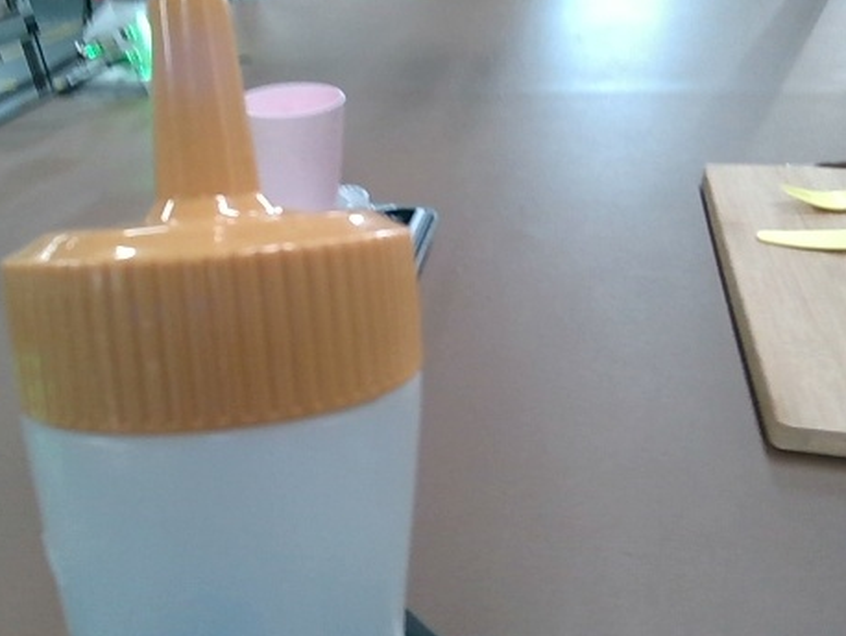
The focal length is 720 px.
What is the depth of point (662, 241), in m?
0.527
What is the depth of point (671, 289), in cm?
47.5
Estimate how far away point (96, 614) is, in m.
0.083
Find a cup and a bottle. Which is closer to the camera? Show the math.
Cup: at (298, 117), depth ≈ 45.6 cm
Bottle: at (217, 357), depth ≈ 7.1 cm
Depths: 7.1 < 45.6
Answer: bottle
